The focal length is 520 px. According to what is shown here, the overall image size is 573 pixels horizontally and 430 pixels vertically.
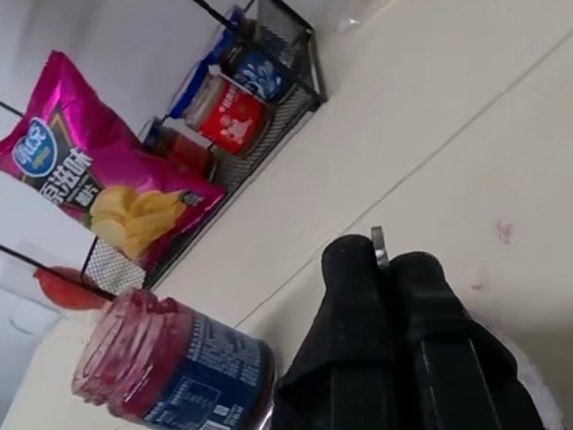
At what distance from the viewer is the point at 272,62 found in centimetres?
45.6

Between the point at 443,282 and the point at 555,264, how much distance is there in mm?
95

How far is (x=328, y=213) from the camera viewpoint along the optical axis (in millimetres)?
313

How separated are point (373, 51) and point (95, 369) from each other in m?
0.296

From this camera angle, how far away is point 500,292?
16.9 centimetres

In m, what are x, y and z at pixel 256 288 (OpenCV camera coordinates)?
(-0.019, 0.048, 0.338)

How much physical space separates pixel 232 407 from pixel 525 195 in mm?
160

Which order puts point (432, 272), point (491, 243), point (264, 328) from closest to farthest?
1. point (432, 272)
2. point (491, 243)
3. point (264, 328)

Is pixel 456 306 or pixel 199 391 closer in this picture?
pixel 456 306

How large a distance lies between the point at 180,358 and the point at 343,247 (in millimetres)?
158

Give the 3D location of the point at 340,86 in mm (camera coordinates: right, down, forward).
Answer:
(44, -103, 414)

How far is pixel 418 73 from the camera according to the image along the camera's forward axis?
316 millimetres

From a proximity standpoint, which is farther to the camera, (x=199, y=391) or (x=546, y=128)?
(x=199, y=391)

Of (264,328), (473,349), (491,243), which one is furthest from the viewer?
(264,328)

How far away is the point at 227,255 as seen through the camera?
16.29 inches

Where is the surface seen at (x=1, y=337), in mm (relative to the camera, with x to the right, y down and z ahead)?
(-509, 222, 946)

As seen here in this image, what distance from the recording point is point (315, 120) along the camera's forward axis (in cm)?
41.9

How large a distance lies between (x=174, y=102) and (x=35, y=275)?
0.988ft

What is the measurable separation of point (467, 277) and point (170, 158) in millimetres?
408

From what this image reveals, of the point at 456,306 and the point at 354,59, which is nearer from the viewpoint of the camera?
the point at 456,306

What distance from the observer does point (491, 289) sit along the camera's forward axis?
0.568 feet

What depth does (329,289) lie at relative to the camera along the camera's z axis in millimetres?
82

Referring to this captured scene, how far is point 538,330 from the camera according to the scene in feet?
0.484
